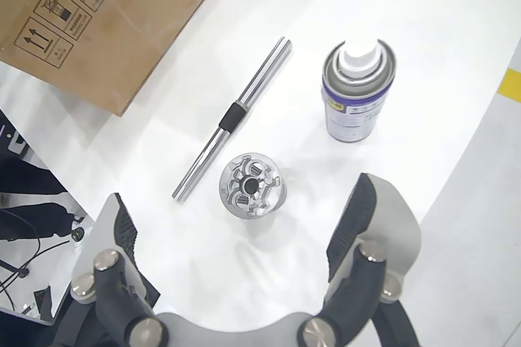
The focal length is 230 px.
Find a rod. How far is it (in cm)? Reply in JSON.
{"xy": [231, 118], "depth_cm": 27.0}
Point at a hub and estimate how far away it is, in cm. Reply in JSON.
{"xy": [252, 192], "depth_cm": 20.4}
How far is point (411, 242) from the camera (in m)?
0.080
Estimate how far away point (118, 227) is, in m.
0.094
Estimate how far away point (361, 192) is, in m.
0.096
